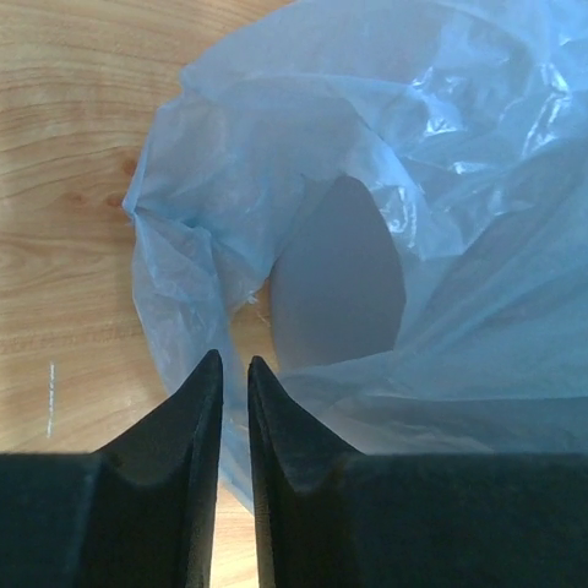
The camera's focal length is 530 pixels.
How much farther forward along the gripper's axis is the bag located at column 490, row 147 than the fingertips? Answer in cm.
9.0 cm along the approach axis.
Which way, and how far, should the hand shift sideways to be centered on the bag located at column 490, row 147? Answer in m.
0.095 m right or so.
